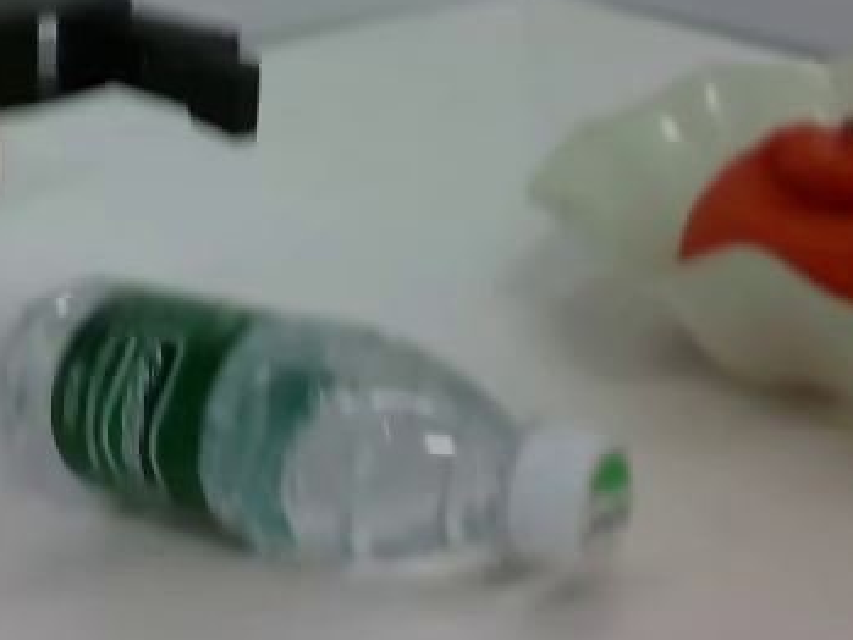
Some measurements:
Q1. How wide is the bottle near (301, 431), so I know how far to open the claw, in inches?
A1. Around 2.4 inches, I'd say.

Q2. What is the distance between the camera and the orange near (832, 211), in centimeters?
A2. It's 43.0 centimeters away.

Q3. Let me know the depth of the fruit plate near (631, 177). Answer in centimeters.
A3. Looks like 50.8 centimeters.

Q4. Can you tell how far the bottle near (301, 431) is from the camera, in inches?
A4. That's 14.1 inches.

